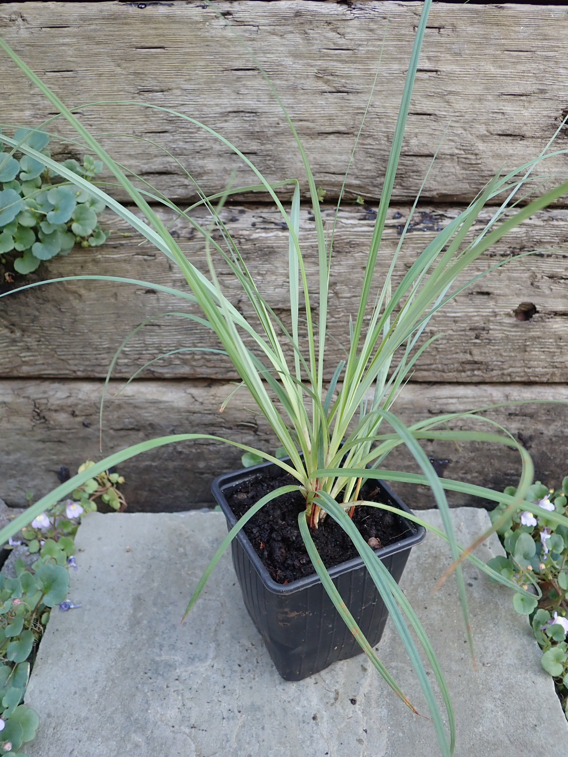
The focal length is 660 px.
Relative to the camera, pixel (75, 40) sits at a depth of 56.0 centimetres.
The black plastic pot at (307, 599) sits 46.9 centimetres from the camera.
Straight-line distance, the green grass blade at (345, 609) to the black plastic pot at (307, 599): 6.8 centimetres.
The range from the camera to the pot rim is 44.9 centimetres.
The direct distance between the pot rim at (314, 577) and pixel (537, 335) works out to 36.6 centimetres.
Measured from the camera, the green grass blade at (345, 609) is 40.6 centimetres away.
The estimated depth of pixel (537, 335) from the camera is 66.7 centimetres.
